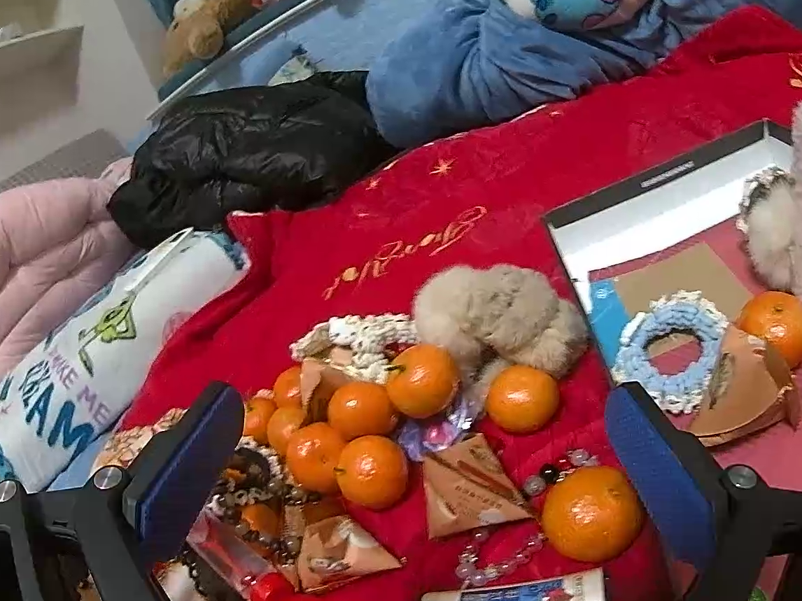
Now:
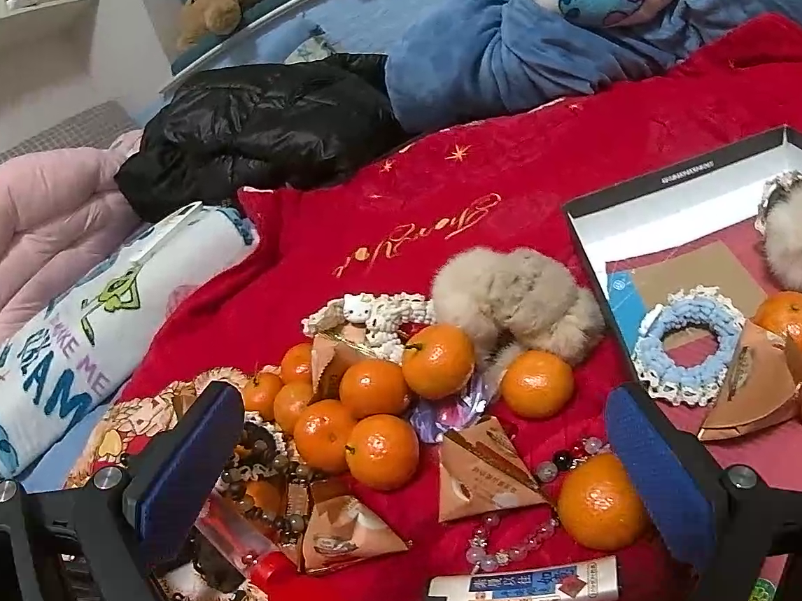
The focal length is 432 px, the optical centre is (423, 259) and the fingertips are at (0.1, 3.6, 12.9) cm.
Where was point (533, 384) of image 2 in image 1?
[517, 399]
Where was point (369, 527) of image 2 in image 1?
[361, 546]
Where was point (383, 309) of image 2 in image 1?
[368, 331]
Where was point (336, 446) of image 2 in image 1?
[326, 468]
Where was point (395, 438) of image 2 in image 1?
[382, 458]
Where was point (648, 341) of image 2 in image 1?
[630, 351]
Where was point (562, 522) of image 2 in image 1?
[547, 536]
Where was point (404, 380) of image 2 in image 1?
[389, 401]
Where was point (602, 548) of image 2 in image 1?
[589, 560]
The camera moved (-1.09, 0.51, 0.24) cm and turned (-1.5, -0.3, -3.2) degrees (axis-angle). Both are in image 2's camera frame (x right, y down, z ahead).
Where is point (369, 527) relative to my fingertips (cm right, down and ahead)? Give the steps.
Match in image 1: (361, 546)
Lens distortion: too large to triangulate
Depth ≈ 16.7 cm
Right of the camera ≈ -2.4 cm
Down from the camera ≈ 12.1 cm
From the fingertips = (right, down, depth) - fingertips = (-2.4, 12.1, 16.7) - (0.1, 3.6, 12.9) = (-2.5, 8.5, 3.8) cm
Would the fingertips close on that exact spot? no
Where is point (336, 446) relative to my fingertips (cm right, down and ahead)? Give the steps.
Match in image 1: (326, 468)
Lens distortion: too large to triangulate
Depth ≈ 21.9 cm
Right of the camera ≈ -4.8 cm
Down from the camera ≈ 10.3 cm
From the fingertips = (right, down, depth) - fingertips = (-4.8, 10.3, 21.9) - (0.1, 3.6, 12.9) = (-4.9, 6.7, 9.0) cm
Would the fingertips close on that exact spot? no
